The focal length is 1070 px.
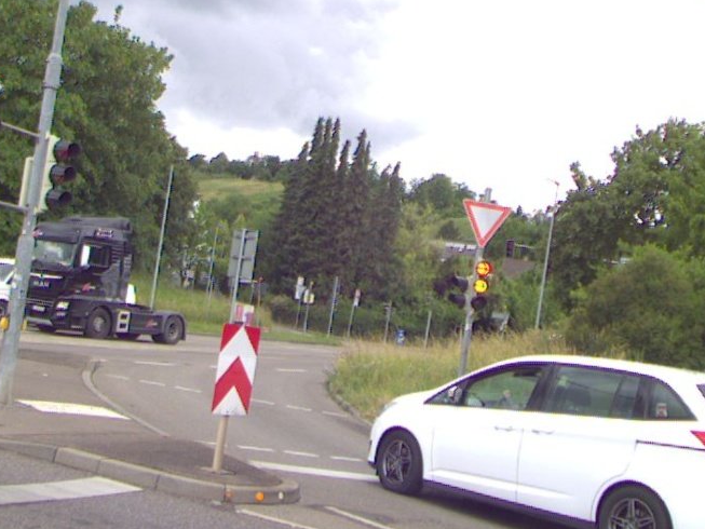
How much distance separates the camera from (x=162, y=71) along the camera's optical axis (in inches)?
2465

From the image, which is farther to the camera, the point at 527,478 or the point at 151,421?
the point at 151,421

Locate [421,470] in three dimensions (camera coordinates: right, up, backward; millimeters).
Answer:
(678, -1976, -10565)

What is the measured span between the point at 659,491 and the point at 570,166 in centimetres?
3792

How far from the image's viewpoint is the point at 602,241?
45283mm

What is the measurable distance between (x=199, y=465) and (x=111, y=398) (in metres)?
6.44

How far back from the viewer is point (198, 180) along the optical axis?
72.9 m

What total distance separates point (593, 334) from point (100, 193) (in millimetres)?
41157

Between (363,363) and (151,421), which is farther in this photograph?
(363,363)

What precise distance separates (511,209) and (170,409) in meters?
6.60

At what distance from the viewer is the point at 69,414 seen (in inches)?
489

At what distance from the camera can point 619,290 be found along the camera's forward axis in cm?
2758

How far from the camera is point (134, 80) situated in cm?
6053

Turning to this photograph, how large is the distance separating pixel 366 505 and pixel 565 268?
37.6m

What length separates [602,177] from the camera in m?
46.0

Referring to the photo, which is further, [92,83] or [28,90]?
[92,83]

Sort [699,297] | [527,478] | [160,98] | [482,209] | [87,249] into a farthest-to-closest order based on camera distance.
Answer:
1. [160,98]
2. [87,249]
3. [699,297]
4. [482,209]
5. [527,478]

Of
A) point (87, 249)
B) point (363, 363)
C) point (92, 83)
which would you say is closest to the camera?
point (363, 363)

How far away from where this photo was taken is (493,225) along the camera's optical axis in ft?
59.3

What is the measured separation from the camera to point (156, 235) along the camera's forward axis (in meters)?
63.0

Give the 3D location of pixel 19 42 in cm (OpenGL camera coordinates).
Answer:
(-1735, 1110, -5518)

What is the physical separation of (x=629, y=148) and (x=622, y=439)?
40716 millimetres

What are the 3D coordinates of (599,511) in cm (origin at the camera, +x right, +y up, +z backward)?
(206, -200, -900)
